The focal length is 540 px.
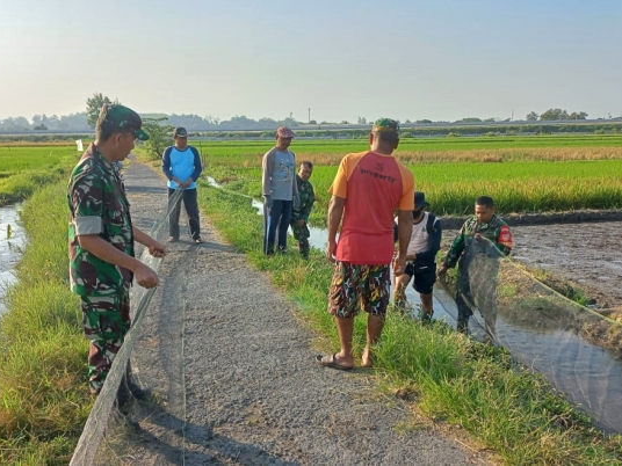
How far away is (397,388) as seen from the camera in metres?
3.54

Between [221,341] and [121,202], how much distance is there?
6.66 ft

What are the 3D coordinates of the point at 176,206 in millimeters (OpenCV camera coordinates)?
(-1887, -367, 7531)

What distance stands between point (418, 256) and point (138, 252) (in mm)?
4142

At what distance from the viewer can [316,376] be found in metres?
3.83

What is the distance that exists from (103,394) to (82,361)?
171 cm

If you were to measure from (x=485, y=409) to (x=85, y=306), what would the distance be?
2274 mm

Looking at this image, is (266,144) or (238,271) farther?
(266,144)

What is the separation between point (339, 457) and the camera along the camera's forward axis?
2860mm

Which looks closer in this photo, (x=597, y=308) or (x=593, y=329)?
(x=593, y=329)

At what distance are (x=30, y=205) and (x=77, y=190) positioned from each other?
461 inches

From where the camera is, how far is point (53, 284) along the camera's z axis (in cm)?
565

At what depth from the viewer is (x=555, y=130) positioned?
7918 centimetres

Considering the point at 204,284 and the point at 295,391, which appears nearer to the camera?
the point at 295,391

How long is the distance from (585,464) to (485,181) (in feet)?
48.6

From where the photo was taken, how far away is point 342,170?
3.53 m

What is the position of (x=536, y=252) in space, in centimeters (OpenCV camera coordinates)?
(427, 36, 1023)

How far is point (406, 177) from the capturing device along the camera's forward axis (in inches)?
139

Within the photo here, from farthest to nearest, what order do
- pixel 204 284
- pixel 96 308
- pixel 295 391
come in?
1. pixel 204 284
2. pixel 295 391
3. pixel 96 308

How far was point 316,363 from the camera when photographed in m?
4.06

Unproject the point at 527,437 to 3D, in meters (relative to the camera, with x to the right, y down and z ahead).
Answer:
(1.14, 1.08, 2.84)

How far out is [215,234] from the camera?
9.20 metres

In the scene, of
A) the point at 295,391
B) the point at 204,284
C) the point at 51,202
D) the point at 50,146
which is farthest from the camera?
the point at 50,146
